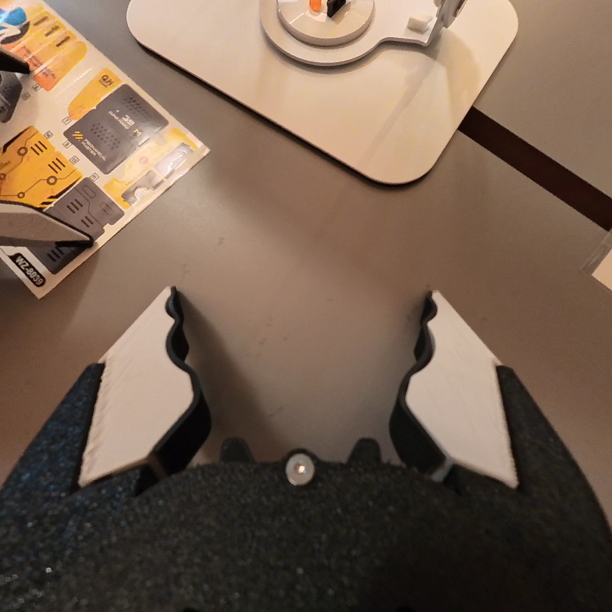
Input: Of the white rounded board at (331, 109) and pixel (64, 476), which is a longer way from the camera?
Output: the white rounded board at (331, 109)
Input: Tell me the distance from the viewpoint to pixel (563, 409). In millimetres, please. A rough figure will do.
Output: 136mm
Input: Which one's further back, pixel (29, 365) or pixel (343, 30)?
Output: pixel (343, 30)
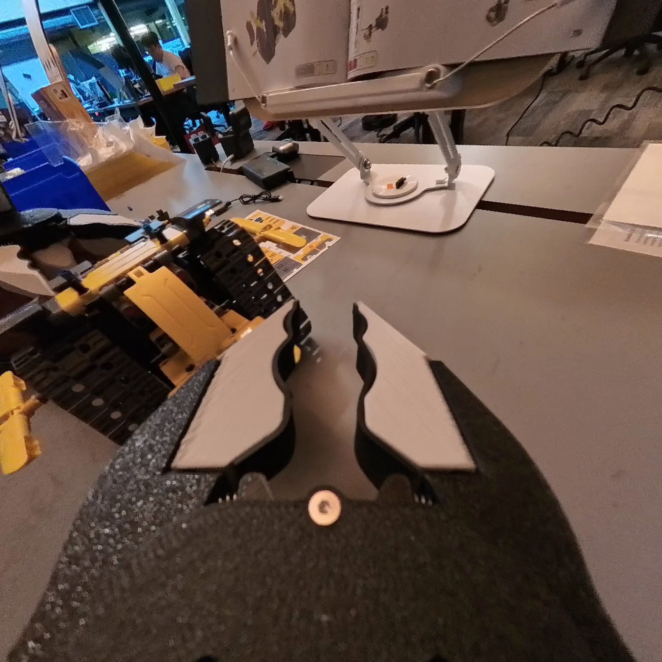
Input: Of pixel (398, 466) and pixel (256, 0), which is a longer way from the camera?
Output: pixel (256, 0)
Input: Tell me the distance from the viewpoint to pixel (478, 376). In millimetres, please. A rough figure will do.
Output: 198mm
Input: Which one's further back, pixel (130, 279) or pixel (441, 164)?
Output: pixel (441, 164)
